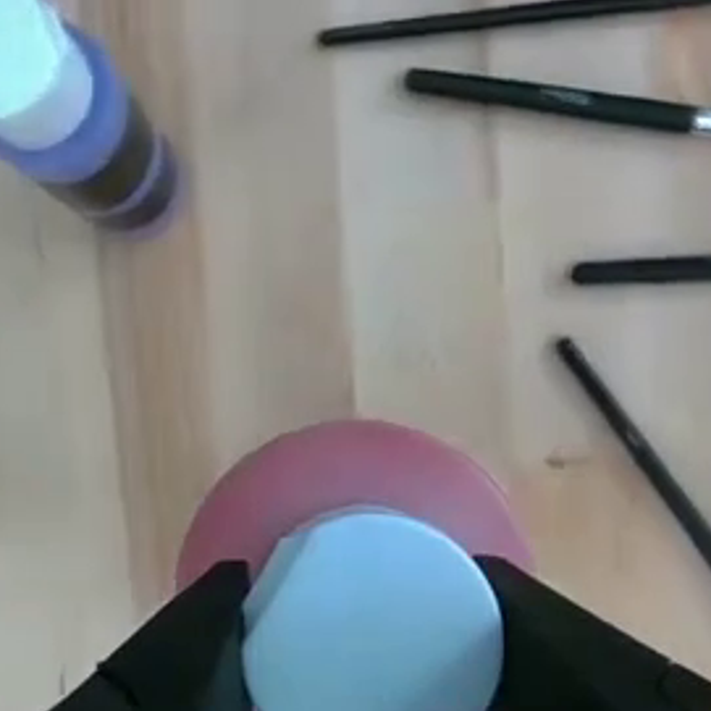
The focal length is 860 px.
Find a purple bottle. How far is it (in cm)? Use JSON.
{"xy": [27, 74], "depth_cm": 16.6}
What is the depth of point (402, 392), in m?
0.258
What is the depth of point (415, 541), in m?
0.089
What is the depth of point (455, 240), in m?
0.254
